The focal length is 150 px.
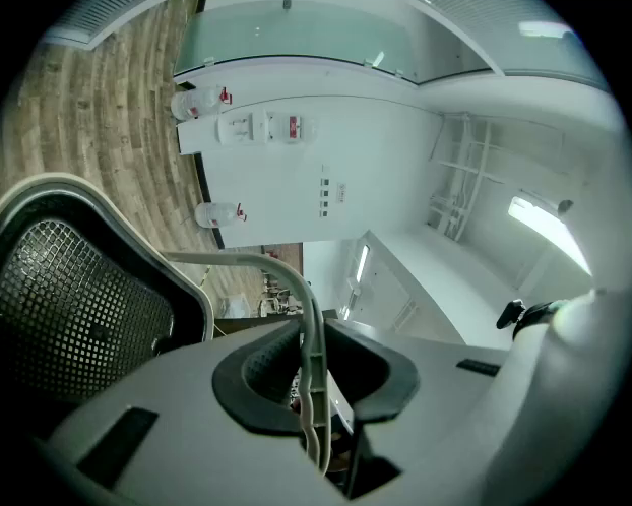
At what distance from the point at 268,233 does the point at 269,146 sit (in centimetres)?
97.0

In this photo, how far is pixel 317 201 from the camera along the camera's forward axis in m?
1.703

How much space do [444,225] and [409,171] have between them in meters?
0.959

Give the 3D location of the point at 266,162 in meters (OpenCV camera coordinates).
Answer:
(-0.489, -0.912, 1.354)

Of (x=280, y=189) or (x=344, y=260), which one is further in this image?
(x=344, y=260)

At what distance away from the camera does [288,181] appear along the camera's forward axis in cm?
150.9

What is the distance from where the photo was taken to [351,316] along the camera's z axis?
4.935 m

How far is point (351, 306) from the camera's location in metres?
4.754

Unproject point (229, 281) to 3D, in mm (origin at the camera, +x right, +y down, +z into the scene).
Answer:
(-1250, 422, 2009)

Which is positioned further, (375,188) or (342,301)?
(342,301)

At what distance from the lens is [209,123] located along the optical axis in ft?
2.783

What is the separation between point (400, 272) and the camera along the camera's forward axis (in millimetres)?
1449

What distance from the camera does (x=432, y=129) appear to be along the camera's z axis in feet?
4.392

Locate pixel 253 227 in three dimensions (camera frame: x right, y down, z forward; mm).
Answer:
(-746, -310, 1734)

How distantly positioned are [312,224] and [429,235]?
1724 millimetres

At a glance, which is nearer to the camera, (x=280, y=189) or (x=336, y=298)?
(x=280, y=189)

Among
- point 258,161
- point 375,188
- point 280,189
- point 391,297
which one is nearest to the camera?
point 258,161

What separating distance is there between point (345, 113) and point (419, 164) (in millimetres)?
1142

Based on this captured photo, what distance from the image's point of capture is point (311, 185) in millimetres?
1580

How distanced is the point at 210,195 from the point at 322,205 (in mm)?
1273

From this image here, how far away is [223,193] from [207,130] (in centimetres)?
67.6

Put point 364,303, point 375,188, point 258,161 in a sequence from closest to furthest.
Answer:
point 258,161 < point 375,188 < point 364,303

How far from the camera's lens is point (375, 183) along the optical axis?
1685 mm
